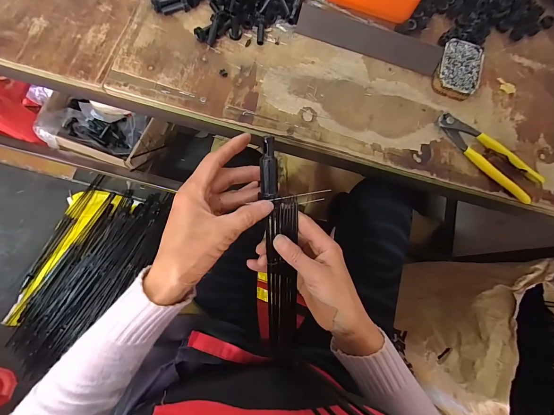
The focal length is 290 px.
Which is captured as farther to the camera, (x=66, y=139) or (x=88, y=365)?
(x=66, y=139)

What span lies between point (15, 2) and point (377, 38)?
511 millimetres

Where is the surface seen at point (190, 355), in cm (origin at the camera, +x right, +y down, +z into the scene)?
(-12.1, 20.8, 40.5)

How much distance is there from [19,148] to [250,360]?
1.063 metres

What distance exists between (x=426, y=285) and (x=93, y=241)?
1.051 metres

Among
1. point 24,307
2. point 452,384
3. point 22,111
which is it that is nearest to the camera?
point 452,384

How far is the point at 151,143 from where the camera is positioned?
0.930 m

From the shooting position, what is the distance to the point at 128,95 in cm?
38.8

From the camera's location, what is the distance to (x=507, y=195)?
398 millimetres

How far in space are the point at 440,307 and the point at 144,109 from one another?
980mm

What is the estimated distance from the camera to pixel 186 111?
0.393 metres

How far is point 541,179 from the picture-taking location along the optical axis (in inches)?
15.25

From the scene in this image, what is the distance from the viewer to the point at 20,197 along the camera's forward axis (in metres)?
1.022

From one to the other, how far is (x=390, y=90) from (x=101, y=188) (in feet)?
3.394

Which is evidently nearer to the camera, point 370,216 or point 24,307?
point 370,216

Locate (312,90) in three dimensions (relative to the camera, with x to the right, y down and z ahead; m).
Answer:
(0.052, -0.169, 0.416)

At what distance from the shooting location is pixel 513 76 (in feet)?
1.463

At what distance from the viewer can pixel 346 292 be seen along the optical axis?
297 mm

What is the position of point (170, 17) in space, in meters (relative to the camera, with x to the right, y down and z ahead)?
(-0.155, -0.277, 0.418)

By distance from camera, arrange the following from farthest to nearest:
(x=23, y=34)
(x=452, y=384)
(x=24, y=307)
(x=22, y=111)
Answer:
(x=24, y=307), (x=22, y=111), (x=452, y=384), (x=23, y=34)

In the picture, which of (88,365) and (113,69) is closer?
(88,365)

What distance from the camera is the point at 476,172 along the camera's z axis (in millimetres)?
401

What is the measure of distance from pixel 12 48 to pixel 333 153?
0.453 meters
